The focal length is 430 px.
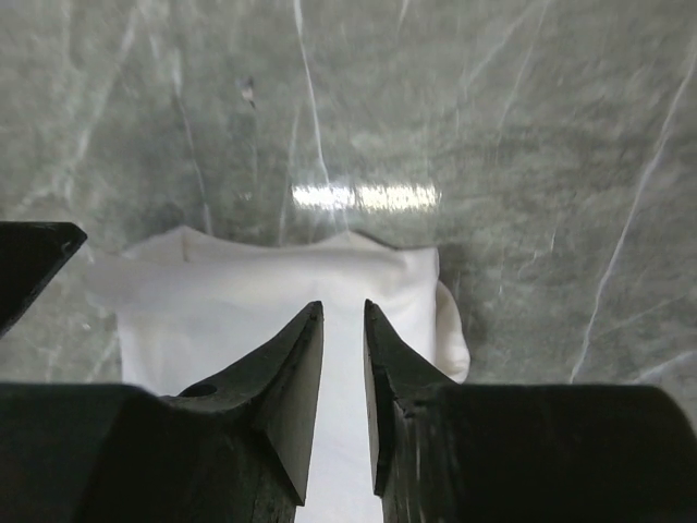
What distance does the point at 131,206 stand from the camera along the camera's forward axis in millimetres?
334

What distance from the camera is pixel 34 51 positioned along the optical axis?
1.128 feet

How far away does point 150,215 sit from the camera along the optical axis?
32.9 cm

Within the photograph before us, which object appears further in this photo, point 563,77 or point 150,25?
point 150,25

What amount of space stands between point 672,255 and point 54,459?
0.861 ft

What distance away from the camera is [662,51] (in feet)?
0.677

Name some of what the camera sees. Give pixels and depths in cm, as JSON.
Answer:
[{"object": "white t-shirt", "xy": [218, 304], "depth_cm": 31.5}]

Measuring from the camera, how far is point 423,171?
9.99 inches

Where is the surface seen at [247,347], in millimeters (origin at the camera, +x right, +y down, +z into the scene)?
(-80, 64, 312)

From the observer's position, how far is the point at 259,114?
0.933 feet

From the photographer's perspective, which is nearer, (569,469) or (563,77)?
(569,469)

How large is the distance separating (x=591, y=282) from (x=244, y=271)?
21.8cm

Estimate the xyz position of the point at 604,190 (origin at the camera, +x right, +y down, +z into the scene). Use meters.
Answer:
(0.130, -0.036, 0.223)

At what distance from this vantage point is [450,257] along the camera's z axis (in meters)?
0.256

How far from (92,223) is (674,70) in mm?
406

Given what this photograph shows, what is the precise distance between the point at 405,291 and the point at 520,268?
0.224 ft

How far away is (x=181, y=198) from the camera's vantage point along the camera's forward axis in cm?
31.7

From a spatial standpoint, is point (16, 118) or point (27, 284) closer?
point (27, 284)
